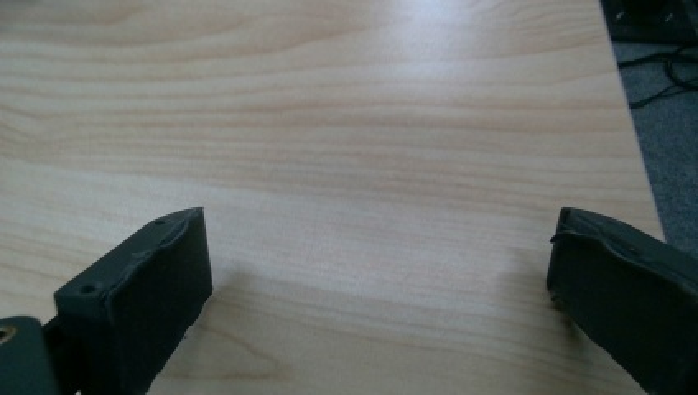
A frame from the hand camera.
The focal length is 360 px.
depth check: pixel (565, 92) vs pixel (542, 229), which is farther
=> pixel (565, 92)
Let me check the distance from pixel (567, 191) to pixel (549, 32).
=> around 7.8 centimetres
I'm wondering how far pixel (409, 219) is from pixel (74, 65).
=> around 15.0 centimetres
